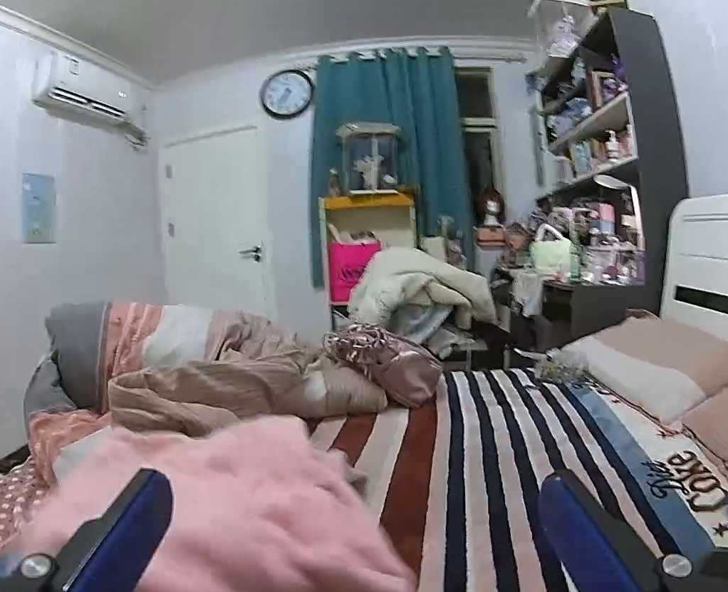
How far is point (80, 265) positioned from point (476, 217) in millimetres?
2695

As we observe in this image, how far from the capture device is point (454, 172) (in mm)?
2902

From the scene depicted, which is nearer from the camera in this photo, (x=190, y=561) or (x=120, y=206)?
(x=190, y=561)

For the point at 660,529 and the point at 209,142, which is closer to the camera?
the point at 660,529

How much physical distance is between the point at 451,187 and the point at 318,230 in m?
0.97

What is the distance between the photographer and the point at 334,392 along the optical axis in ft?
3.50

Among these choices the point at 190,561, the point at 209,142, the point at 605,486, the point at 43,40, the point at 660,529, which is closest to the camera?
the point at 190,561

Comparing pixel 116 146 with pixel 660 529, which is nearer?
pixel 660 529

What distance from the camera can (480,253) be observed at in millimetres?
3033

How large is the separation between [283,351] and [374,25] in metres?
2.68

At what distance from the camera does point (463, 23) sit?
8.705ft

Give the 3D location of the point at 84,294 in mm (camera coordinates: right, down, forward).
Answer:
(-1752, -56, 2355)

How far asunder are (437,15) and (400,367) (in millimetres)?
2629

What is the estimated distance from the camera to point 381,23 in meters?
2.68

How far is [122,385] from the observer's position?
50.9cm

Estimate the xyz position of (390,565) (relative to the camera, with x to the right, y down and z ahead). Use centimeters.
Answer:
(1.2, 11.6, 16.3)

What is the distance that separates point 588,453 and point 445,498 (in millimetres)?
352

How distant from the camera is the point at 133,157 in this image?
2.90m

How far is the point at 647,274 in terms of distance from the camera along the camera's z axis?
1.46 meters

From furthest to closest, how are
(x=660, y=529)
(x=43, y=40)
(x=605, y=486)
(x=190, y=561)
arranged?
(x=43, y=40) > (x=605, y=486) > (x=660, y=529) > (x=190, y=561)

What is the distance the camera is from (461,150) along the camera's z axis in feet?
9.46

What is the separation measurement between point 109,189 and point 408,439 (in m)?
2.75

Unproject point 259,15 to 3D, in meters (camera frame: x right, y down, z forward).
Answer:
(-0.676, -1.909, 2.446)
